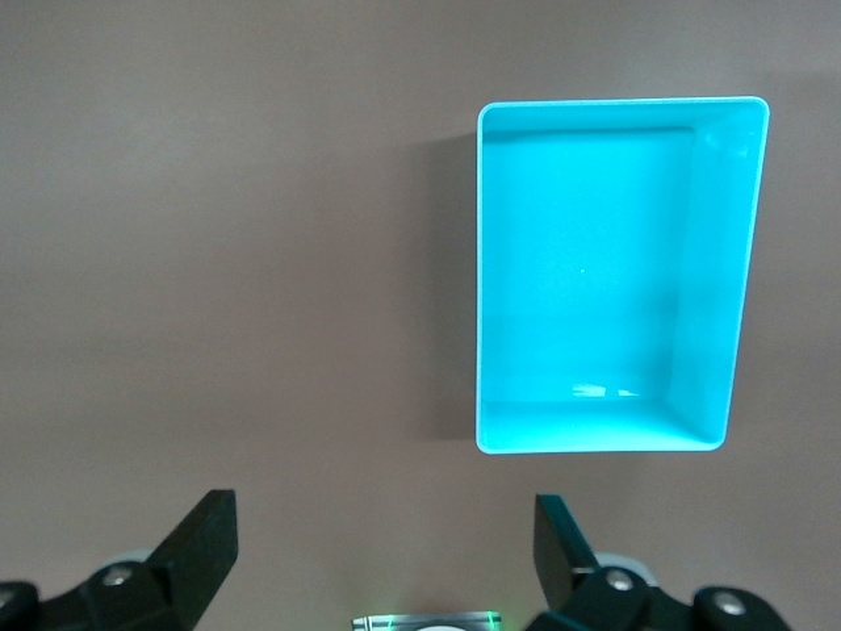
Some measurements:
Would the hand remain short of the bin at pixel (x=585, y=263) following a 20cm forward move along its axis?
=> Yep
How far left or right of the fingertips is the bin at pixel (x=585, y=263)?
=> 190mm to the right, roughly.
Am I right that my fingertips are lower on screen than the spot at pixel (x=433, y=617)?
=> Nope.
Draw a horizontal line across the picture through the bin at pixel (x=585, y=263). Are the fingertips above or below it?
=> In the picture, the fingertips are below the bin at pixel (x=585, y=263).
